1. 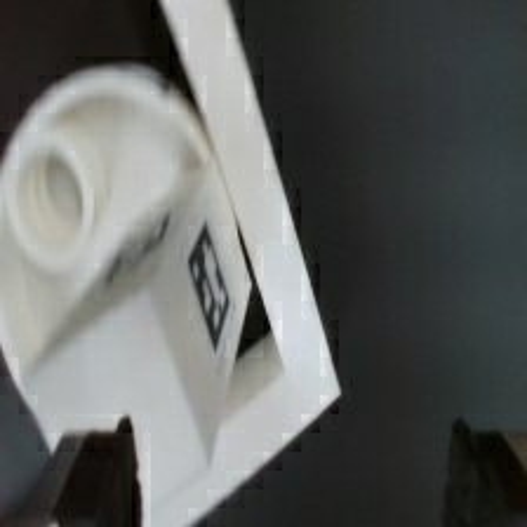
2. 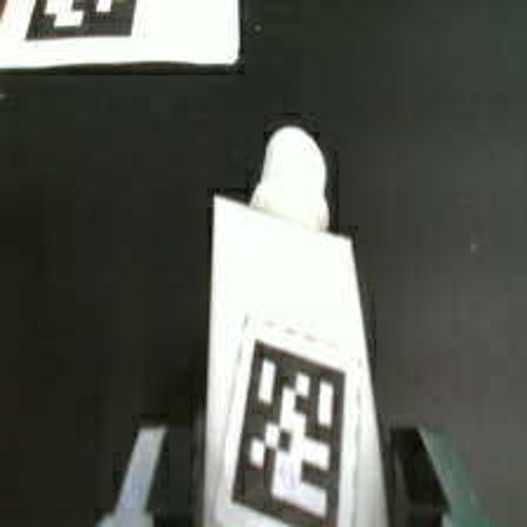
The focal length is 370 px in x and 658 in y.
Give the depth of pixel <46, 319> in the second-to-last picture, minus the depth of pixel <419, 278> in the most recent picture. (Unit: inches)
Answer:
1.4 inches.
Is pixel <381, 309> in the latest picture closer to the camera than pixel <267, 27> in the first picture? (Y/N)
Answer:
Y.
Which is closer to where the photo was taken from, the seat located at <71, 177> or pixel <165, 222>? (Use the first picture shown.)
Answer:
Pixel <165, 222>.
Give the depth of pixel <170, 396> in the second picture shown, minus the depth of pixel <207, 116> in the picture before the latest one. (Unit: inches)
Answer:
-1.2 inches.
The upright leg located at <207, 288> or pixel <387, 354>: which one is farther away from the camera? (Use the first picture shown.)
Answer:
Pixel <387, 354>.
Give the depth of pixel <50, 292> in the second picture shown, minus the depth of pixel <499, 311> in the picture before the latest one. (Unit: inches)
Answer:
-3.2 inches.
